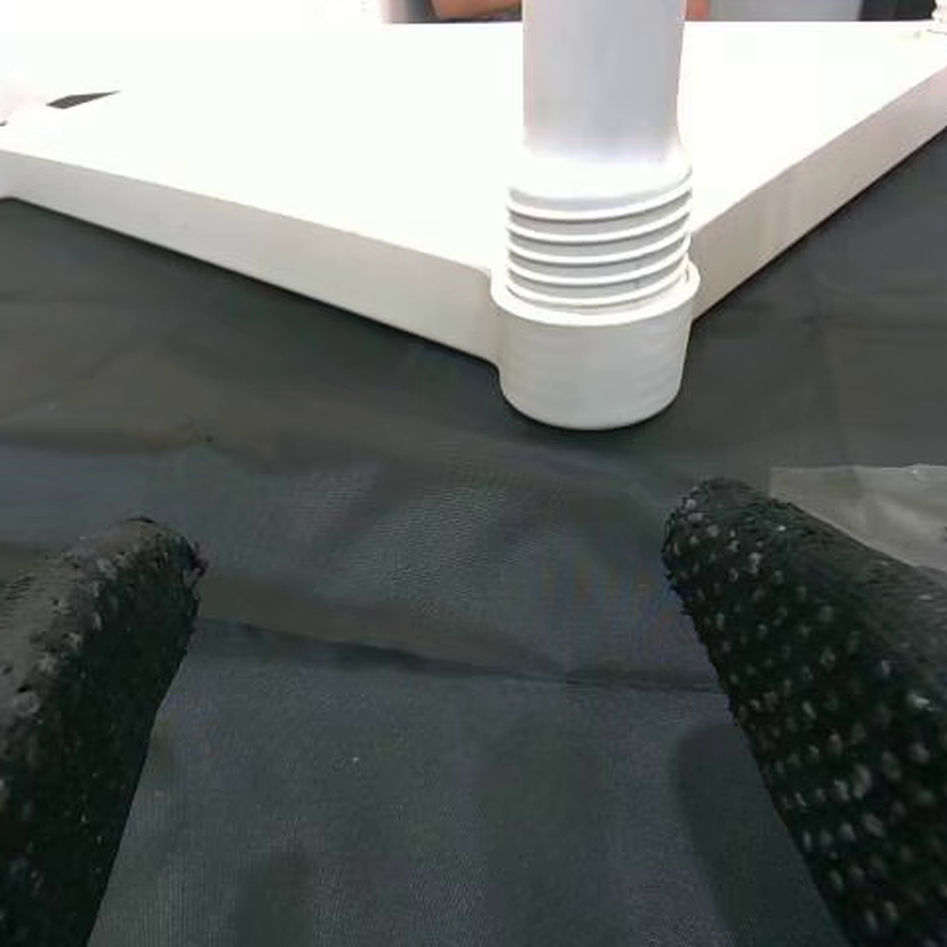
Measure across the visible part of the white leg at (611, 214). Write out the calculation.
Real size ≈ 4.2 cm
Edges: (508, 214), (687, 214)
Size in pixels = 687 − 508 = 179 px
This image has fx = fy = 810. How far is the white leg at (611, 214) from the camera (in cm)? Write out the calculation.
Distance from the camera = focal length × real size ÷ size in pixels = 810 × 4.2 ÷ 179 = 19.0 cm
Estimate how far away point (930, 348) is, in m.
0.23
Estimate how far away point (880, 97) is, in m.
0.33
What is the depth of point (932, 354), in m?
0.23
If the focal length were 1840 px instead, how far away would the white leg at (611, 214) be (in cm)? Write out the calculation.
Distance from the camera = focal length × real size ÷ size in pixels = 1840 × 4.2 ÷ 179 = 43.2 cm
